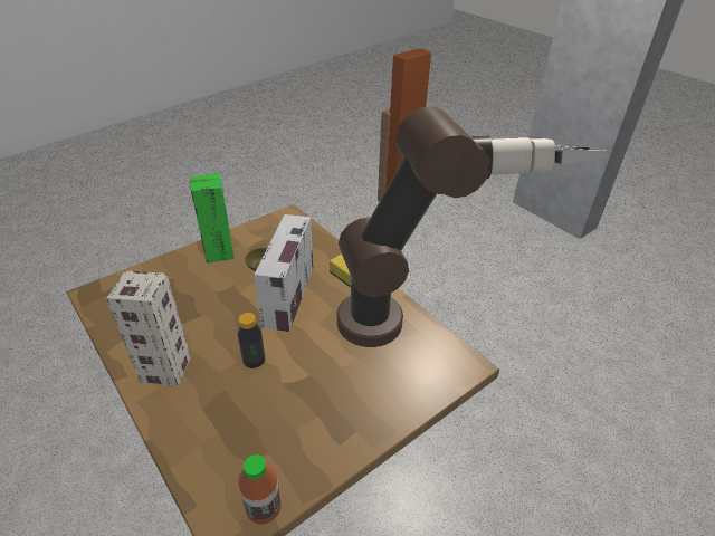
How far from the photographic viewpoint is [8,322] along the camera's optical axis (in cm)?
205.0

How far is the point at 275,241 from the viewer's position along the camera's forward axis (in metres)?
1.079

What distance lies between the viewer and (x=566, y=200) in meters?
2.509

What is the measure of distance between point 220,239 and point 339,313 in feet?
1.173

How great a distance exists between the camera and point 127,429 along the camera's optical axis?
1689 millimetres

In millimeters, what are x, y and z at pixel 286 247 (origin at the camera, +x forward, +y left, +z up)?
(1065, 146, 43)

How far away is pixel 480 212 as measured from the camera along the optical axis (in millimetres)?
2708

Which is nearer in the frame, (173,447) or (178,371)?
(173,447)

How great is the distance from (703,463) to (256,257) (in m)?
1.527

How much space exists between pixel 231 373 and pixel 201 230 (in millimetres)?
369

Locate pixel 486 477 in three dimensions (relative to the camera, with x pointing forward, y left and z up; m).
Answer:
(1.581, -0.395, -0.641)

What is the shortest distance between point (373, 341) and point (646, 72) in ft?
5.791

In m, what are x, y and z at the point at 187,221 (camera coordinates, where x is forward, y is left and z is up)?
(2.603, 0.858, 0.234)

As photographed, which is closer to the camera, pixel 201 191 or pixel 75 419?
pixel 201 191

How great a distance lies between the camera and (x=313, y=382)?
98.6 centimetres

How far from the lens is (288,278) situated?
102.4 cm

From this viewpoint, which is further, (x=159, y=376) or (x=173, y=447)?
(x=159, y=376)

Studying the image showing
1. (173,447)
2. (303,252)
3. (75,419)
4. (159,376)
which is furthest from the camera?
(75,419)

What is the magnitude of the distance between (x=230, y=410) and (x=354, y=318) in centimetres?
30.0

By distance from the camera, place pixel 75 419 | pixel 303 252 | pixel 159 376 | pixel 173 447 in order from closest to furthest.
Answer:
pixel 173 447, pixel 159 376, pixel 303 252, pixel 75 419

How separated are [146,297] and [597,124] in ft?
6.815

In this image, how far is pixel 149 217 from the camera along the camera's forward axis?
103.47 inches

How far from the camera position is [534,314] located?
2131 mm
